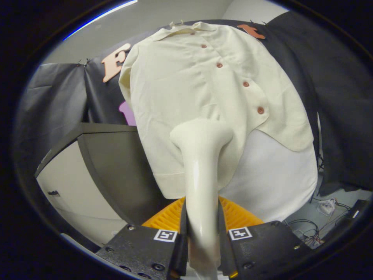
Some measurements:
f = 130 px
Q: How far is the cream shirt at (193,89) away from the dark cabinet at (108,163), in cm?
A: 22.1 cm
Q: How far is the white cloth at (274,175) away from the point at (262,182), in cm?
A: 3.4 cm
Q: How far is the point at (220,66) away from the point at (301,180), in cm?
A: 37.0 cm
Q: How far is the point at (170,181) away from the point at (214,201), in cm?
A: 13.8 cm
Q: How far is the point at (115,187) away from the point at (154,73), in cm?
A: 28.1 cm
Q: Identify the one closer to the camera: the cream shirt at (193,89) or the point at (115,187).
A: the point at (115,187)
